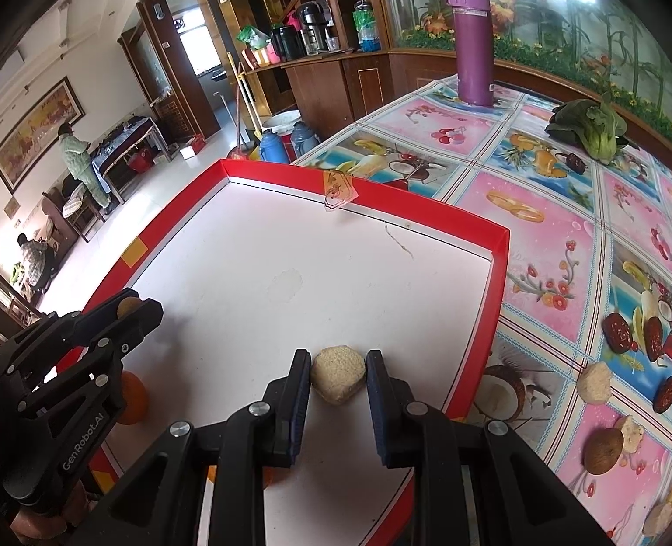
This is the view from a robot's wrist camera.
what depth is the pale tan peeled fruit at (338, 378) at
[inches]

4.3

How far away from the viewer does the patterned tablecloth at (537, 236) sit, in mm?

162

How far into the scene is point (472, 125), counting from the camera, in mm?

281

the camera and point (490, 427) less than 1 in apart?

nope

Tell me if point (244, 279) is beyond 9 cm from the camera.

yep

